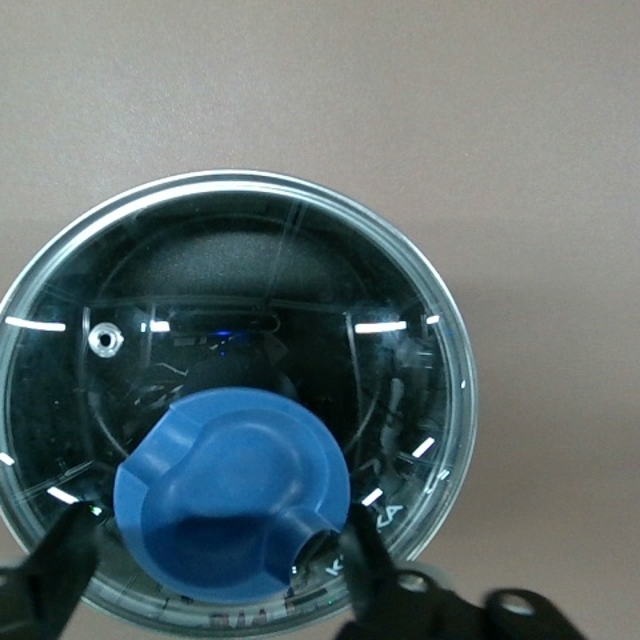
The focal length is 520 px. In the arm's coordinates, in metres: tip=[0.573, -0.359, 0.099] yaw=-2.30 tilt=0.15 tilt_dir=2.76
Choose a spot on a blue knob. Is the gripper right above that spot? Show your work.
Blue knob: pixel (228, 495)
Spot straight below the gripper: (219, 521)
Gap right in the image: about 0.003 m
Gap up in the image: about 0.023 m
Image right, in the arm's axes = (cos(yaw), sin(yaw)) = (cos(-2.30), sin(-2.30)) = (-0.666, -0.746)
Image up, in the arm's axes = (-sin(yaw), cos(yaw)) = (0.746, -0.666)
Move = gap right * image right + gap up * image up = 0.003 * (-0.666, -0.746) + 0.023 * (0.746, -0.666) = (0.015, -0.018) m
New position = tip + move = (0.573, -0.359) + (0.015, -0.018) = (0.588, -0.377) m
Length of the move = sqrt(0.015^2 + (-0.018)^2) = 0.023 m
Lined up (within 0.02 m)? 0.023 >= 0.02, so no
